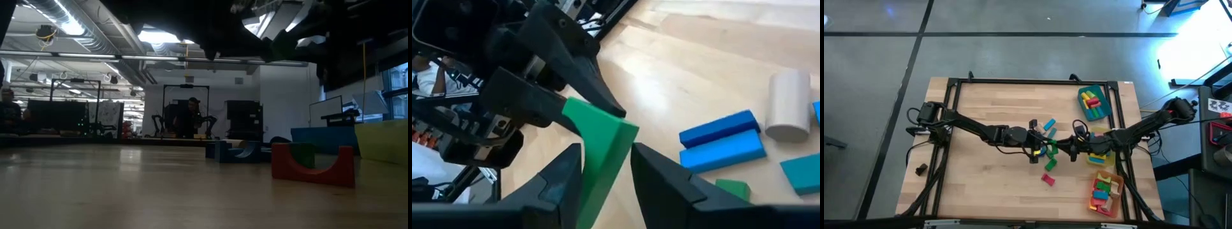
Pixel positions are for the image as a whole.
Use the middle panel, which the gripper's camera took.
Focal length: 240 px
Report the longest visible dimension of the plain wood cylinder at (787,115). In inches, please. -> 2.7in
How far back from the lens is the plain wood cylinder at (787,115), in inches? -> 7.9in
